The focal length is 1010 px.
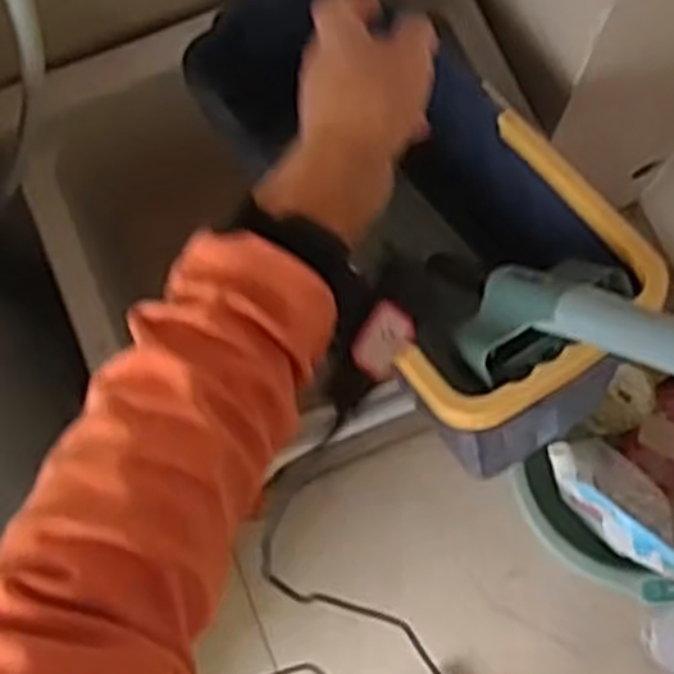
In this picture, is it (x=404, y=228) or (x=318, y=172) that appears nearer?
(x=318, y=172)

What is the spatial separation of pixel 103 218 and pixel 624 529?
62.7 cm

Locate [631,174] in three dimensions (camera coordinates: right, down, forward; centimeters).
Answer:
(36.9, -20.4, 125.2)

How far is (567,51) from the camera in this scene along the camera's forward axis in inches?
32.27

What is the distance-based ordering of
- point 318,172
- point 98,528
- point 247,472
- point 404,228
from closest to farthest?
1. point 98,528
2. point 247,472
3. point 318,172
4. point 404,228

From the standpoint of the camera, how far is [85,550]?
0.33 meters

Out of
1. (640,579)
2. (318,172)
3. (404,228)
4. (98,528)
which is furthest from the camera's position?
(640,579)

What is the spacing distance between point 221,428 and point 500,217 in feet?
1.85

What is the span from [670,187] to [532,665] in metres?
0.61

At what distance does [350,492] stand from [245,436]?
0.93 m

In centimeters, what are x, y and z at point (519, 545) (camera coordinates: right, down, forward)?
(22.9, 25.7, 128.9)

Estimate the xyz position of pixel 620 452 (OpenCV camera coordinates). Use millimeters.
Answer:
(357, 143, 1286)

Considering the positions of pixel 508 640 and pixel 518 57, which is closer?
pixel 518 57

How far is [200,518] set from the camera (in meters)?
0.36

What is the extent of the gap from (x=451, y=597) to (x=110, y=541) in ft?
3.30

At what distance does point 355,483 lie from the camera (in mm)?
1289

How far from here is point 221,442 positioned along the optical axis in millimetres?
363

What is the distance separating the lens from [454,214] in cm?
93.5

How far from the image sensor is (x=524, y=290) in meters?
0.72

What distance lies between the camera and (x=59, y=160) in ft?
3.13

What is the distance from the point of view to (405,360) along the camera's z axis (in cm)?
69.2

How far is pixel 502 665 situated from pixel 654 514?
0.27 meters

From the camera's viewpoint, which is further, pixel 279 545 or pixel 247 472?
pixel 279 545
